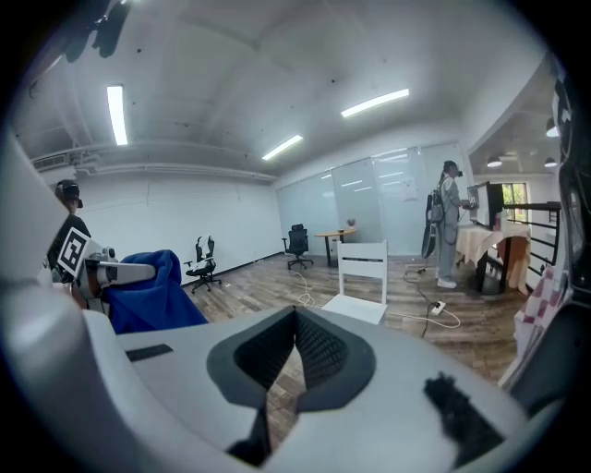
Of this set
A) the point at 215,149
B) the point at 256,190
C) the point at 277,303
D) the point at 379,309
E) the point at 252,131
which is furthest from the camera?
the point at 256,190

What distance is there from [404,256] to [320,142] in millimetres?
3671

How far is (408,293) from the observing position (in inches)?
55.31

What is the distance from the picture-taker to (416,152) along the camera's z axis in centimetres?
221.1

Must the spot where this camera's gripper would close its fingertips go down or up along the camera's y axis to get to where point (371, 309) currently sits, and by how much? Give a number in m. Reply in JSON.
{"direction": "down", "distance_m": 0.409}

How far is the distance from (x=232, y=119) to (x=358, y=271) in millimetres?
3997

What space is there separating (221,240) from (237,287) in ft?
5.343

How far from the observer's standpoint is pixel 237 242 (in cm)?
386.6

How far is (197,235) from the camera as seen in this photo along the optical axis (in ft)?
9.999

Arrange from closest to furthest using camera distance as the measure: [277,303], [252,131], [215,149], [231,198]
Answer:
1. [277,303]
2. [215,149]
3. [252,131]
4. [231,198]

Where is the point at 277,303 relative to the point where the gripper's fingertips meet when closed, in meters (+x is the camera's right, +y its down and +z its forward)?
(-0.279, 0.858, 1.711)

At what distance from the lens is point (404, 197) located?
2580 mm

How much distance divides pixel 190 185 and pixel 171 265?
4.027 metres

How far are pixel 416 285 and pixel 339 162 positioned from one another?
324.9 centimetres

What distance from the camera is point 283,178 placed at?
14.919ft

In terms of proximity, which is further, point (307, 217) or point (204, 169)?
point (307, 217)

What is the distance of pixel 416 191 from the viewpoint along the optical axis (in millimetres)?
2388

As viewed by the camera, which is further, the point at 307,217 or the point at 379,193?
the point at 307,217

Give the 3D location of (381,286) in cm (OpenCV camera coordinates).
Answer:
(119.1, 69.9, 175.3)

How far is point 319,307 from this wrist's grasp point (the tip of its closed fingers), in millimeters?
1710

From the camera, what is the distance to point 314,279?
2461 mm

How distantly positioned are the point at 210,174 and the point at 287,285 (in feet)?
10.968

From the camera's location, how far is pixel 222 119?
245.1 centimetres

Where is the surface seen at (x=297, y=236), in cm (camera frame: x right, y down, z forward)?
(-0.7, -2.1, 363.4)

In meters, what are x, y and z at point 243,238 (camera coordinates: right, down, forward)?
(-1.635, 0.031, 3.999)

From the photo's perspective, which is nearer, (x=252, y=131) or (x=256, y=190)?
(x=252, y=131)

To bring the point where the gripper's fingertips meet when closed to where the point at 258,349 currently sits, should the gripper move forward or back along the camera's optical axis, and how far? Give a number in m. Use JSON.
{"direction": "back", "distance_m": 0.043}
